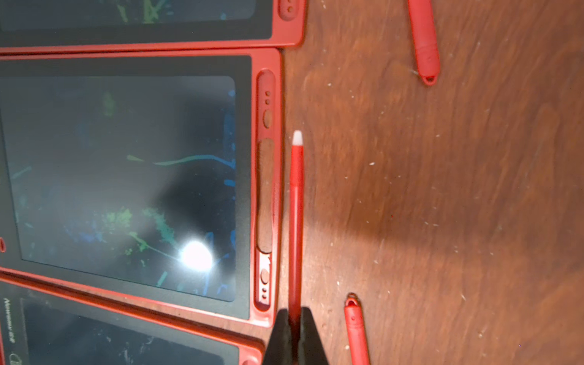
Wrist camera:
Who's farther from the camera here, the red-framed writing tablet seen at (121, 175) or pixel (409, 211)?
The red-framed writing tablet seen at (121, 175)

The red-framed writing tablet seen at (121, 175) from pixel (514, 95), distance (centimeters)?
20.5 cm

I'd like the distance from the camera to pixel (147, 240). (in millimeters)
159 mm

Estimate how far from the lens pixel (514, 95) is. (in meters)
0.104 m

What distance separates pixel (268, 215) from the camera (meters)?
0.139 m

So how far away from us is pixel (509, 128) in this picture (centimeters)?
10.6 cm

